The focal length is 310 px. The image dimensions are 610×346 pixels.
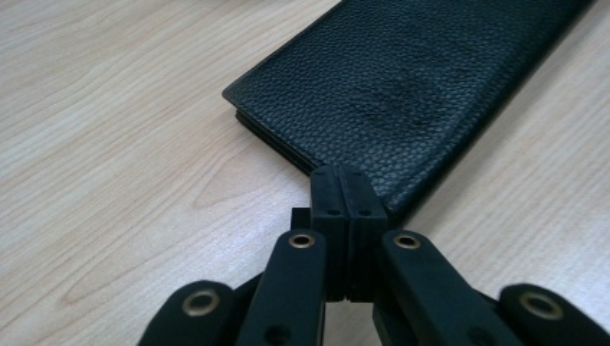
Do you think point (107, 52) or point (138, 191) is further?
point (107, 52)

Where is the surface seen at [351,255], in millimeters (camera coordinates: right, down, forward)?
(11, 20, 77)

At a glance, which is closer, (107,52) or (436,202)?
(436,202)

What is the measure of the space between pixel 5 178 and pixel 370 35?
189mm

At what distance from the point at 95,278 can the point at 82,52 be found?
0.157 m

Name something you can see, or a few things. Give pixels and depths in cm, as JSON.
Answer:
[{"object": "black leather wallet", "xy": [417, 80], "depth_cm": 11.5}]

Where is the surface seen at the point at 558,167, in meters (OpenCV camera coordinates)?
(0.097, -0.002, 0.119)

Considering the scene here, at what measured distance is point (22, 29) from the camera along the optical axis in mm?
225

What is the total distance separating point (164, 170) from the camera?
143 mm

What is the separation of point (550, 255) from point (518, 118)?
59mm

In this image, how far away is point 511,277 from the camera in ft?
0.334

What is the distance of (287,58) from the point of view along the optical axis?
0.456 feet

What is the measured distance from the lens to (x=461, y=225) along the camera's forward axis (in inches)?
4.44

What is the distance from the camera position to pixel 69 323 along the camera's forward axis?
0.371 feet

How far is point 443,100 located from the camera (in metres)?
0.106

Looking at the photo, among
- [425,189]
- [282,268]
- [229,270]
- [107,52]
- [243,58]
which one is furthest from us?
[107,52]

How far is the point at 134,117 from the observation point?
0.164m

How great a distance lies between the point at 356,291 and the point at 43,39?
0.875 feet
